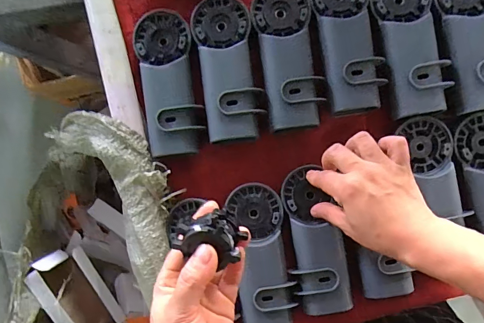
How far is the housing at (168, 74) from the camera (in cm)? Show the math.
Edge pixels: (158, 9), (181, 154)
True size ≈ 16.2 cm
Size in the image = √((181 - 158)² + (154 - 9)²) = 147 px
Focal length ≈ 360 px
Distance = focal length · true size / size in the image = 360 · 16.2 / 147 = 39.7 cm
